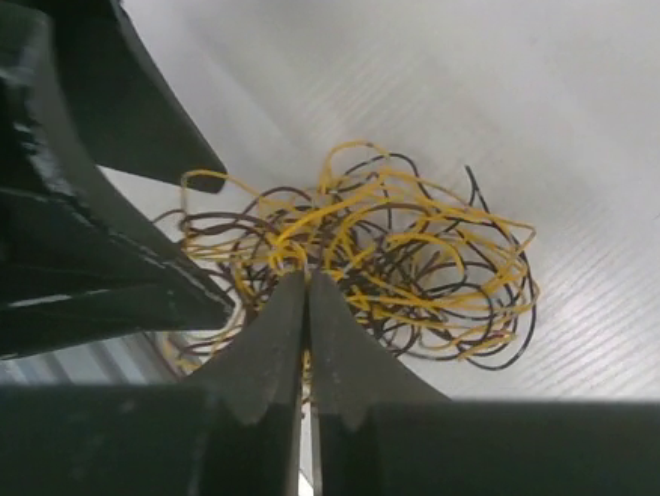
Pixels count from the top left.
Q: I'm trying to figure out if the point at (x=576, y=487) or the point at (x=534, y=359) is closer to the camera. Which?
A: The point at (x=576, y=487)
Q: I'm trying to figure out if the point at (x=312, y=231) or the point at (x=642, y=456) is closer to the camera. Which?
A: The point at (x=642, y=456)
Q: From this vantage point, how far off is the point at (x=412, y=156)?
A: 27.3 centimetres
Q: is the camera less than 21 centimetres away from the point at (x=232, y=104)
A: No
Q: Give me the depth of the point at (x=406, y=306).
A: 27.3 centimetres
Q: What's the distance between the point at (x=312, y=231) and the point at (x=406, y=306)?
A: 5.5 centimetres
